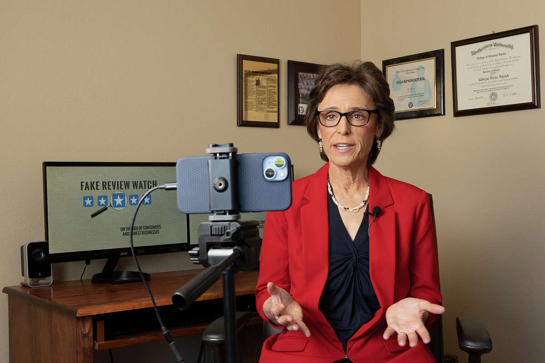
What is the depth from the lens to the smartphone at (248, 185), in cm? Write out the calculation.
Edges: (176, 185), (291, 180)
Physical size parallel to the image plane ≈ 19.1 cm
Size in pixels = √((291 − 176)² + (185 − 180)²) = 115 px
Focal length ≈ 510 px
Distance from the camera = focal length × physical size / size in pixels = 510 × 19.1 / 115 = 84.7 cm
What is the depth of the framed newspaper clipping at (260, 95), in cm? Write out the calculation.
Edges: (257, 56), (258, 127)
Physical size parallel to the image plane ≈ 36.7 cm
Size in pixels = √((258 − 257)² + (127 − 56)²) = 71 px
Distance from the camera = focal length × physical size / size in pixels = 510 × 36.7 / 71 = 263.6 cm
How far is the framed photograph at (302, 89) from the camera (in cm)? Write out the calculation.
Edges: (305, 62), (296, 125)
Physical size parallel to the image plane ≈ 34.9 cm
Size in pixels = √((305 − 296)² + (125 − 62)²) = 64 px
Distance from the camera = focal length × physical size / size in pixels = 510 × 34.9 / 64 = 278.1 cm
